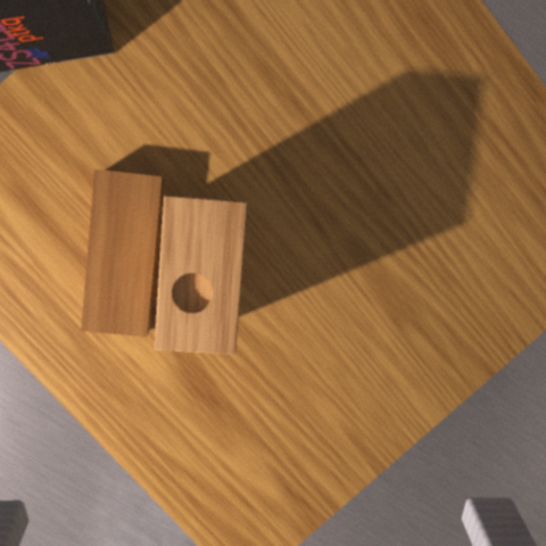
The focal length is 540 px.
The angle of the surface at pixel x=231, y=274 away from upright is 90°.
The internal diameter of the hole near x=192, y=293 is 1.6 cm.
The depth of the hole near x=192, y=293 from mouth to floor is 0.5 cm.
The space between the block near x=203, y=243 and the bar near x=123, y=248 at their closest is 0.6 cm.
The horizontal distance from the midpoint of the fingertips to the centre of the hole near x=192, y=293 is 3.8 cm.
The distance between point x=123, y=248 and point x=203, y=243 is 6.8 cm.
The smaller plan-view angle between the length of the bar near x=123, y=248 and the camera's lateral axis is 83°.
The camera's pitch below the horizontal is 81°.
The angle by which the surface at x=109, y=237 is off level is 0°.
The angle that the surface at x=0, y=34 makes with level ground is 90°.
